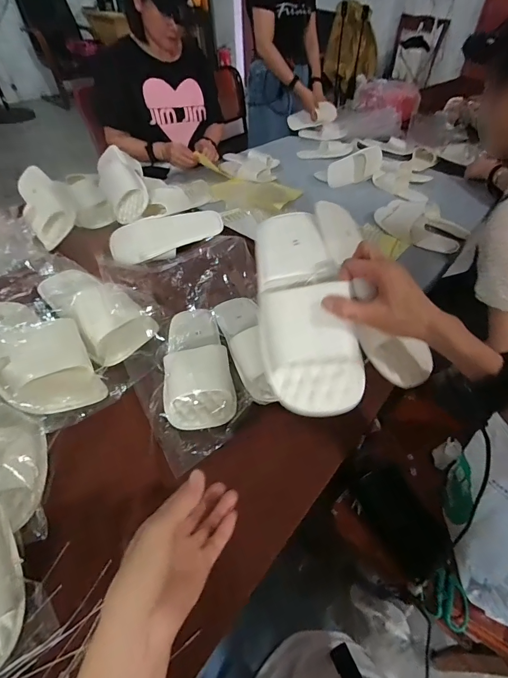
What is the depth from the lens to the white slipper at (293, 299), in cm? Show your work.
Opposite edges: (286, 213), (324, 417)
True span across the line of sight ≈ 24.4 cm
Span in pixels = √((324 − 286)² + (417 − 213)²) = 208 px
Focal length ≈ 350 px
Depth = focal length × true span ÷ span in pixels = 350 × 24.4 ÷ 208 = 41.1 cm
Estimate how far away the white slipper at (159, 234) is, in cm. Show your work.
Opposite edges: (110, 249), (222, 220)
True span across the line of sight ≈ 25.0 cm
Span in pixels = √((222 − 110)² + (249 − 220)²) = 116 px
Depth = focal length × true span ÷ span in pixels = 350 × 25.0 ÷ 116 = 75.4 cm
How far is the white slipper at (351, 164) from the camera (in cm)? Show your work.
Opposite edges: (326, 177), (382, 158)
True span across the line of sight ≈ 22.5 cm
Span in pixels = √((382 − 326)² + (177 − 158)²) = 59 px
Depth = focal length × true span ÷ span in pixels = 350 × 22.5 ÷ 59 = 133.5 cm
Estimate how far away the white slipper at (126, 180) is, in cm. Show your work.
Opposite edges: (111, 145), (132, 223)
True span across the line of sight ≈ 18.5 cm
Span in pixels = √((132 − 111)² + (223 − 145)²) = 81 px
Depth = focal length × true span ÷ span in pixels = 350 × 18.5 ÷ 81 = 79.9 cm
